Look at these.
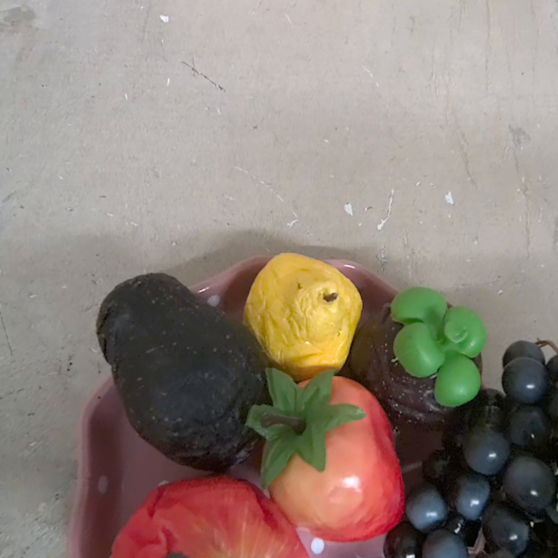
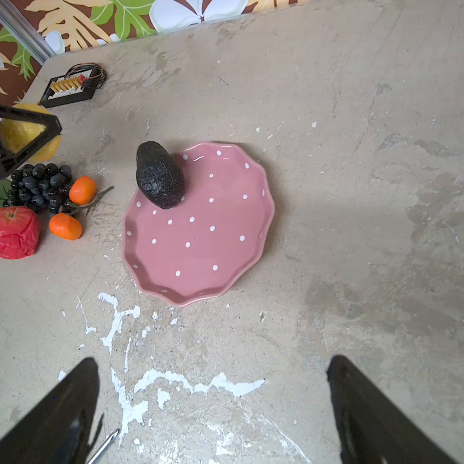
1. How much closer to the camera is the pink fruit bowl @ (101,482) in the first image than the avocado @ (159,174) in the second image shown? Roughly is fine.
128 millimeters
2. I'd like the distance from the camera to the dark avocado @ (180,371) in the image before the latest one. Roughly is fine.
approximately 174 millimeters
